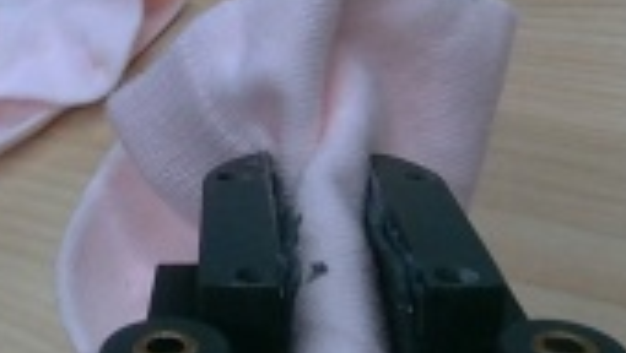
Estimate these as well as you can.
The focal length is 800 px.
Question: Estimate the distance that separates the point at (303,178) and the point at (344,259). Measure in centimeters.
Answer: 1.9

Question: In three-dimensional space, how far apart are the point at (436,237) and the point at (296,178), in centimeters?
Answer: 2.9

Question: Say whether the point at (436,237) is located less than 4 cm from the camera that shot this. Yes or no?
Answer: No.

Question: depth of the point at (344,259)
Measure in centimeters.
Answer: 9.0

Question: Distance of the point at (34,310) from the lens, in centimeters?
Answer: 22.2

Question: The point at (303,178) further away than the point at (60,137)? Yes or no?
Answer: No.

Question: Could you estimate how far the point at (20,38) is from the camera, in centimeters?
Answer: 27.5

